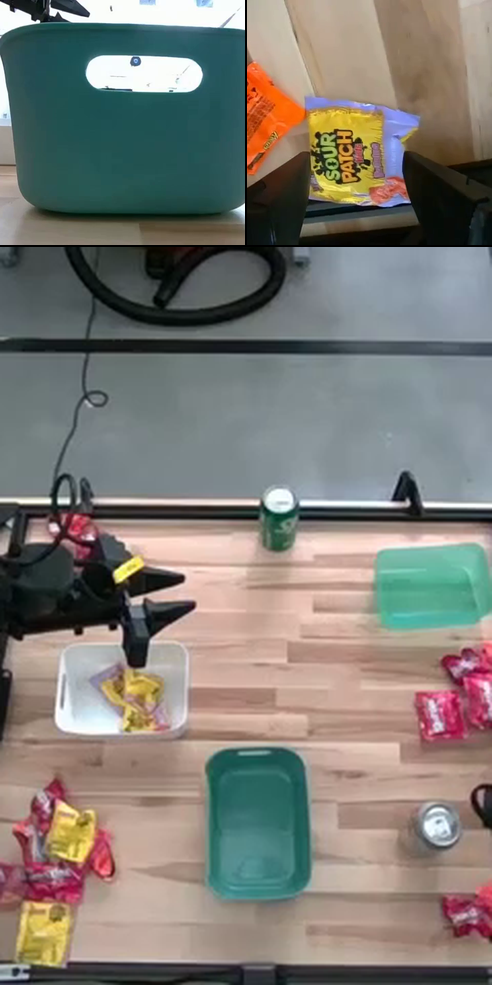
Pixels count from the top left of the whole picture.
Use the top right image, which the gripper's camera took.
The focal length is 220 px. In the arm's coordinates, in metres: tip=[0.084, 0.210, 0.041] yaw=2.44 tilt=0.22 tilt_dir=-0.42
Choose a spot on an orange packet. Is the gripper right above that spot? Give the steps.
Orange packet: at (249, 126)
Where the gripper would land: (367, 130)
Gap right in the picture ≈ -0.084 m
Gap up in the picture ≈ -0.006 m
Picture right, in the arm's axes = (cos(yaw), sin(yaw)) = (cos(2.44), sin(2.44)) = (-0.764, 0.645)
Picture up, in the arm's axes = (-sin(yaw), cos(yaw)) = (-0.645, -0.764)
Move = gap right × picture right + gap up × picture up = -0.084 × (-0.764, 0.645) + (-0.006) × (-0.645, -0.764) = (0.068, -0.050) m
Target = tip + move = (0.084, 0.210) + (0.068, -0.050) = (0.152, 0.160) m
Length of the move = √(0.068² + (-0.050)²) = 0.084 m
Lined up (within 0.02 m)? 0.084 ≥ 0.02, so no
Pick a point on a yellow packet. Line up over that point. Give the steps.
Yellow packet: at (351, 158)
Where the gripper would land: (367, 130)
Gap right in the picture ≈ -0.008 m
Gap up in the picture ≈ -0.020 m
Picture right, in the arm's axes = (cos(yaw), sin(yaw)) = (cos(2.44), sin(2.44)) = (-0.764, 0.645)
Picture up, in the arm's axes = (-sin(yaw), cos(yaw)) = (-0.645, -0.764)
Move = gap right × picture right + gap up × picture up = -0.008 × (-0.764, 0.645) + (-0.020) × (-0.645, -0.764) = (0.019, 0.010) m
Target = tip + move = (0.084, 0.210) + (0.019, 0.010) = (0.103, 0.220) m
Length of the move = √(0.019² + 0.010²) = 0.021 m
Lined up before moving (within 0.02 m)? 0.021 ≥ 0.02, so no
